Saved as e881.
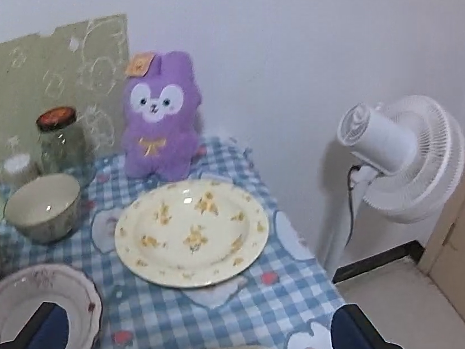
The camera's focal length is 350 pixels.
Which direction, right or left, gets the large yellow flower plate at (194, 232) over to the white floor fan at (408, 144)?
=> Right.
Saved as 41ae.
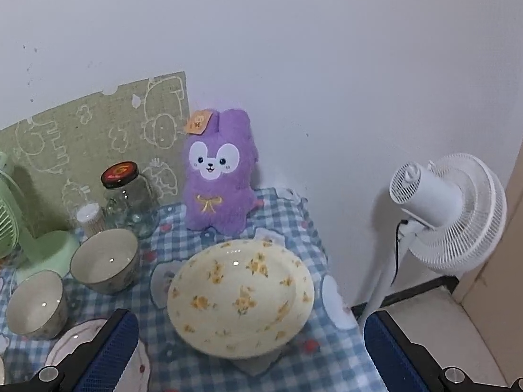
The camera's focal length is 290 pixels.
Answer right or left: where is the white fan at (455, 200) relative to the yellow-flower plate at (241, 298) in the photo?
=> Right.
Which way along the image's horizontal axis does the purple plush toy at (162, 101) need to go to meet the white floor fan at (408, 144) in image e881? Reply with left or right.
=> Right.
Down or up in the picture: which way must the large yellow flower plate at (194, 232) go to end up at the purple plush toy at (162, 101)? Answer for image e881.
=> Up.
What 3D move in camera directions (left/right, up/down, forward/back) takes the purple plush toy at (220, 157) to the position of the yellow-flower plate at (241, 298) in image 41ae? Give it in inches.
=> 1.5 inches right / 8.9 inches down / 2.1 inches back.
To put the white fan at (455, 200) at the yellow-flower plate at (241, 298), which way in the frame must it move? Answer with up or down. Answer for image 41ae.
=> Down.
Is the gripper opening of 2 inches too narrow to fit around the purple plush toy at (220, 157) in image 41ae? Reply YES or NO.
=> YES.
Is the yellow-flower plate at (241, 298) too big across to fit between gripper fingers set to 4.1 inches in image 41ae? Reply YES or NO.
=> YES.
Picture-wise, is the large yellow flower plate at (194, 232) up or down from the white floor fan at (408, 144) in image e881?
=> Down.
